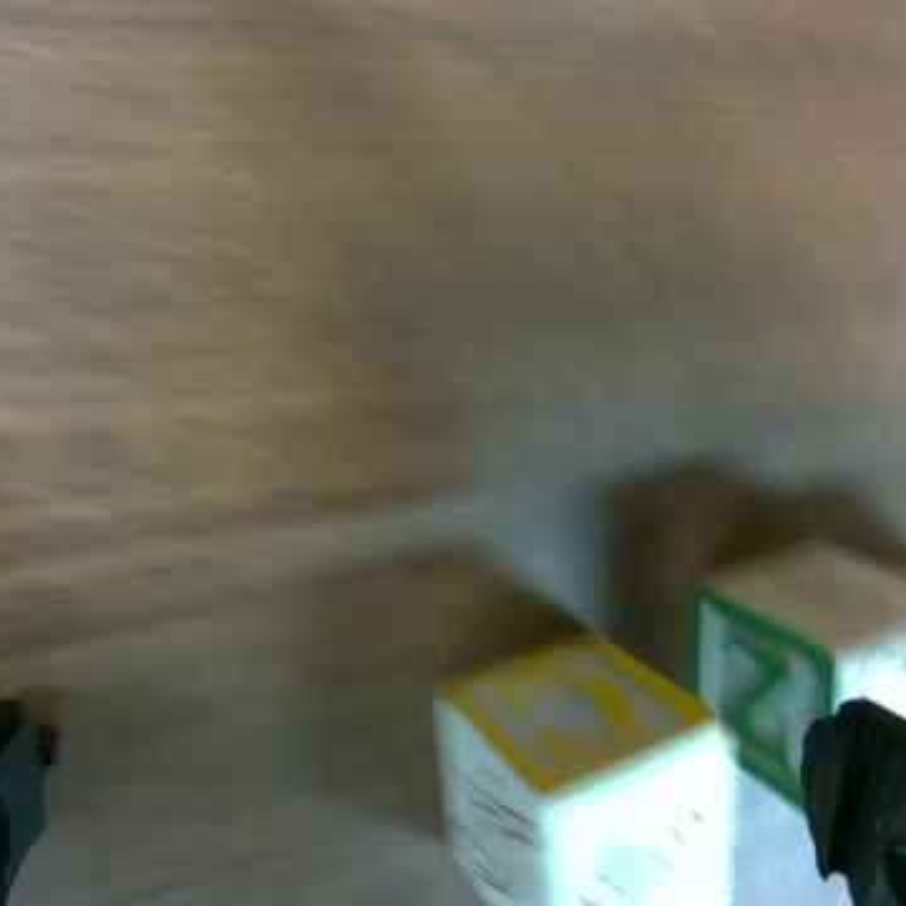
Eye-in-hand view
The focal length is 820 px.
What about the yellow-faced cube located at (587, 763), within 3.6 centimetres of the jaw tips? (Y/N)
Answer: Y
